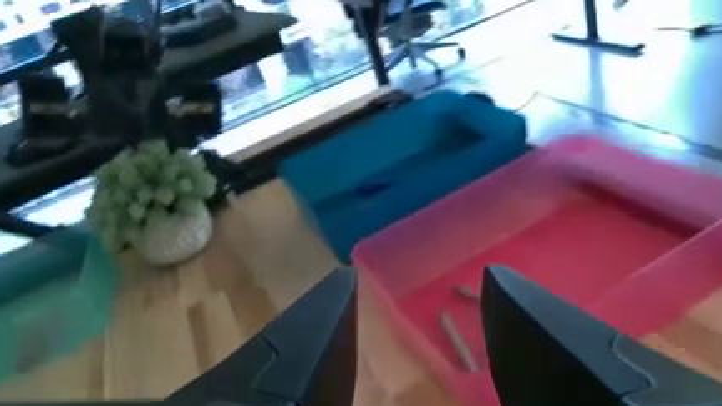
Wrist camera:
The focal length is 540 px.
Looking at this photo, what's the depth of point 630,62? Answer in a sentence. I'd say 296 cm.
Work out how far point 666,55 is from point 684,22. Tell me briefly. Approximately 47 cm.
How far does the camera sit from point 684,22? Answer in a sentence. Its depth is about 317 cm.
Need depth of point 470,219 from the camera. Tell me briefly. Estimated at 50 cm.
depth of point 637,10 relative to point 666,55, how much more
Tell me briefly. by 69 cm
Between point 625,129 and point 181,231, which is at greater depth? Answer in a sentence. It's point 625,129.
